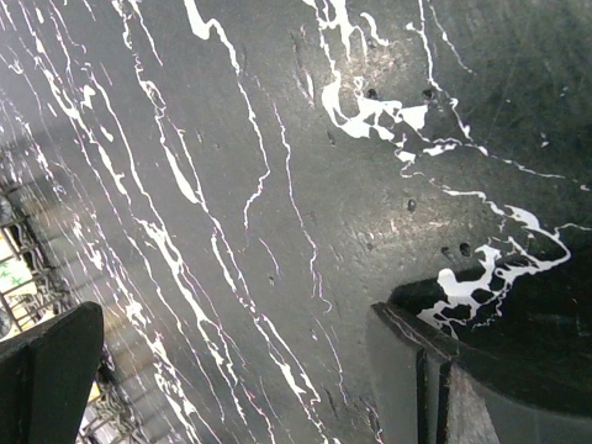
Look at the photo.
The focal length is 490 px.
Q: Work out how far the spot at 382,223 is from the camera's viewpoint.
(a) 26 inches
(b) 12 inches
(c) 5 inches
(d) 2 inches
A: (c) 5 inches
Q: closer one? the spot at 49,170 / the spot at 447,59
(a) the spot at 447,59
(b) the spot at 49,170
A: (a) the spot at 447,59
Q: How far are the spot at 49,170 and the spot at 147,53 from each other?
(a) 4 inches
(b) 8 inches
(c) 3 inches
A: (b) 8 inches
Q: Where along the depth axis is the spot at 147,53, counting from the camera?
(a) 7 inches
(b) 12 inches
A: (a) 7 inches
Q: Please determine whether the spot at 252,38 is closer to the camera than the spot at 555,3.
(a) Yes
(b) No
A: (b) No
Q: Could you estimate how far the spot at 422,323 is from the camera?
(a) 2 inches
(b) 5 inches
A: (b) 5 inches
